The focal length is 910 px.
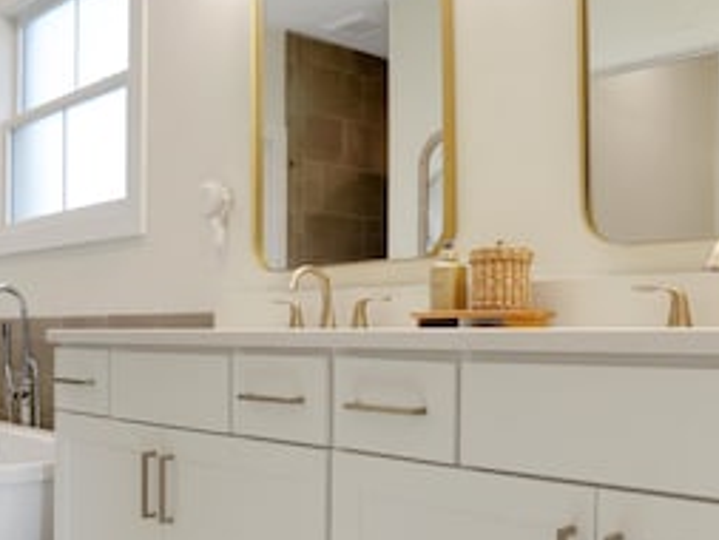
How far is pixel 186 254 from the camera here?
2713mm

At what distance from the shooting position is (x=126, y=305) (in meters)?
2.89

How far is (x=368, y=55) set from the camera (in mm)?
2257

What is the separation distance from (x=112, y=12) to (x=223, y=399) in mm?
2029

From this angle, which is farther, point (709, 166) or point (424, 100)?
point (424, 100)

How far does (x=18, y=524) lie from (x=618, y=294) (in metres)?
1.57

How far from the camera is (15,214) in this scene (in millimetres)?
3546

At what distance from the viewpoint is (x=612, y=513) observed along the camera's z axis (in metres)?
1.19

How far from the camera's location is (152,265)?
2825 millimetres

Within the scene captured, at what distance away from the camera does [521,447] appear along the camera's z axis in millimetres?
1283

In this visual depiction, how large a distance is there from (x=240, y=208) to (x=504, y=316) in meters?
1.00

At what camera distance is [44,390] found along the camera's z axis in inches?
124

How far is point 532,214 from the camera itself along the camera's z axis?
6.42 ft

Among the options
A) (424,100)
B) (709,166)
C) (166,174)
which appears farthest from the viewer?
(166,174)

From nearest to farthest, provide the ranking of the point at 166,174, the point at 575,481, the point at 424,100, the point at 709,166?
the point at 575,481 < the point at 709,166 < the point at 424,100 < the point at 166,174

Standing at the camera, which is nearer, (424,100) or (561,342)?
(561,342)

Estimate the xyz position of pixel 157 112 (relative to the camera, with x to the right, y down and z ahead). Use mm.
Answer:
(-635, -493, 2837)

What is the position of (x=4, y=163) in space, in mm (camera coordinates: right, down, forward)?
(-1458, -447, 3596)

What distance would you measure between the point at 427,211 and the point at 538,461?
948mm

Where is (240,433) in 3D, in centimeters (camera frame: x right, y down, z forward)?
(-22, 30, 167)

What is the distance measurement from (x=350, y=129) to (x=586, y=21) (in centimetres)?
60

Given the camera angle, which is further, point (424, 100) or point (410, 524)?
point (424, 100)

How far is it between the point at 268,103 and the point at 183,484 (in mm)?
1128
